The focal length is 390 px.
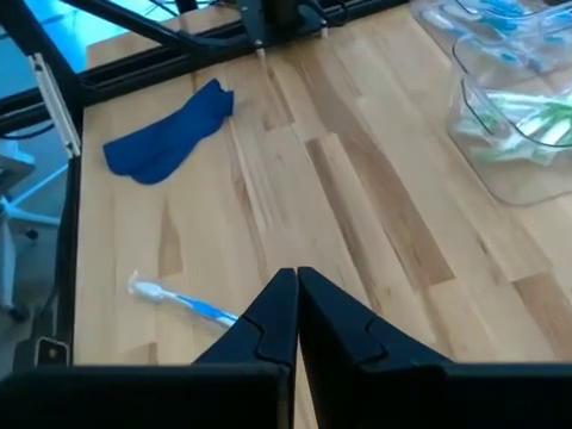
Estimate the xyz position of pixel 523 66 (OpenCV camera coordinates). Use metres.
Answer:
(0.309, -0.194, 0.517)

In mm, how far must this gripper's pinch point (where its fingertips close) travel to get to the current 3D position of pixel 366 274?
306

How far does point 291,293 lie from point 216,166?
1.461 feet

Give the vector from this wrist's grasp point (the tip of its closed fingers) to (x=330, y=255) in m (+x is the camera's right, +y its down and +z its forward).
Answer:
(0.043, 0.026, 0.310)

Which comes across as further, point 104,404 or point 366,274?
point 366,274

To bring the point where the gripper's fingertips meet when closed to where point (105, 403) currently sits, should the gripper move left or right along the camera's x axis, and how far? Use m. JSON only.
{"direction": "left", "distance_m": 0.021}

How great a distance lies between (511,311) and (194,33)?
62.1 centimetres

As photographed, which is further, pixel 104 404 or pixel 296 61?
pixel 296 61

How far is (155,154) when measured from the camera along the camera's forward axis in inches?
20.70

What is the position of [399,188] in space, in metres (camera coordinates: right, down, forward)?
(0.130, -0.029, 0.451)

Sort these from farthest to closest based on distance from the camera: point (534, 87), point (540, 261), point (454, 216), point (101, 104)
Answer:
point (101, 104) → point (534, 87) → point (454, 216) → point (540, 261)

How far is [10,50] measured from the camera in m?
2.460

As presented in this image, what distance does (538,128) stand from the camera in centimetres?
42.6

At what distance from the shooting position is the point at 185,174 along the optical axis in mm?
511

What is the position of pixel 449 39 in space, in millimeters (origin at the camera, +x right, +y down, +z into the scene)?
(237, -253, 570)

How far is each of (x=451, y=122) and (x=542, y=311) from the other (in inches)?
9.56

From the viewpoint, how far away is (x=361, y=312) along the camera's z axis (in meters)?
0.076

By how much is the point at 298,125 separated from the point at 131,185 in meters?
0.242

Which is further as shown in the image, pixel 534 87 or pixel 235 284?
pixel 534 87

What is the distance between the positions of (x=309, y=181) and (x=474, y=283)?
8.24 inches

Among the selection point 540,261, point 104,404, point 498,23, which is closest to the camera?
point 104,404

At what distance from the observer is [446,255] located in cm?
40.1

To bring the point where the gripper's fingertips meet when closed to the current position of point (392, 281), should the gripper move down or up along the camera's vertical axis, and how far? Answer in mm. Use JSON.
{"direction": "down", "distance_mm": 49}

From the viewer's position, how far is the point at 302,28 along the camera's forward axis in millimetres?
612

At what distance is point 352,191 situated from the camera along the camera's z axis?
18.06 inches

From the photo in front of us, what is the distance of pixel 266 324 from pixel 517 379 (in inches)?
1.66

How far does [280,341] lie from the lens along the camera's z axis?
0.064m
